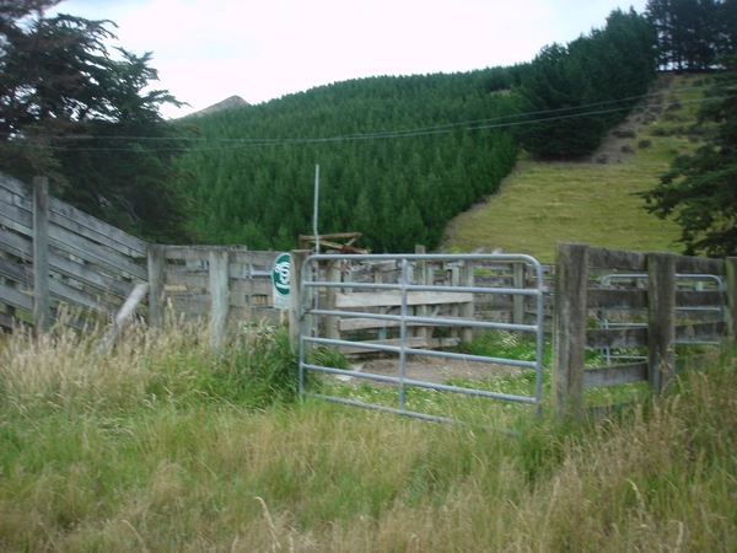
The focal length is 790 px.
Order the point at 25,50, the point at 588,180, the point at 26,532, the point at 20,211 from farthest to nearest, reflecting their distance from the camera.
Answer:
the point at 588,180
the point at 25,50
the point at 20,211
the point at 26,532

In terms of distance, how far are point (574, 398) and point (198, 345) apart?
156 inches

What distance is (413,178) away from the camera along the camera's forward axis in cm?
6544

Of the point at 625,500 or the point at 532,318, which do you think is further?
the point at 532,318

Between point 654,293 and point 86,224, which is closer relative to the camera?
point 654,293

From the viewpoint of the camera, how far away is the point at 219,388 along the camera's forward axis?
703cm

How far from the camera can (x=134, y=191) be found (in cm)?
2520

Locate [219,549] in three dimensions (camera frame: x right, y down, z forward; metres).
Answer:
(-0.76, 1.39, 4.01)

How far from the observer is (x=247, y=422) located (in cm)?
594

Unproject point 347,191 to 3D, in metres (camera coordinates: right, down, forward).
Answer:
(-1.76, -7.01, 64.50)

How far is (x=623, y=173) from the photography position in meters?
65.4

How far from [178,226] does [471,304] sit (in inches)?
610

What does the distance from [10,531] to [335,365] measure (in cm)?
453

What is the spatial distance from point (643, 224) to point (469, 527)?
5310cm

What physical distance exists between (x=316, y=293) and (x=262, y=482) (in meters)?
3.35

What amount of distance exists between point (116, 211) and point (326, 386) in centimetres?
1824

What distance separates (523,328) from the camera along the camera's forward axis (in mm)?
5375

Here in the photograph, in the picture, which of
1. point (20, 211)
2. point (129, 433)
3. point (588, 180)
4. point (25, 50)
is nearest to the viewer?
point (129, 433)

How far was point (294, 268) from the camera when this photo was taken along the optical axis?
7.85 meters

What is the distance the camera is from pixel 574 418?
520 cm

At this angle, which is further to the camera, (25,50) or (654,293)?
(25,50)

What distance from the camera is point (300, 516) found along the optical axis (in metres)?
4.46

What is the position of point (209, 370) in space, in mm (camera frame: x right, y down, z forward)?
(-1463, 864, 7230)
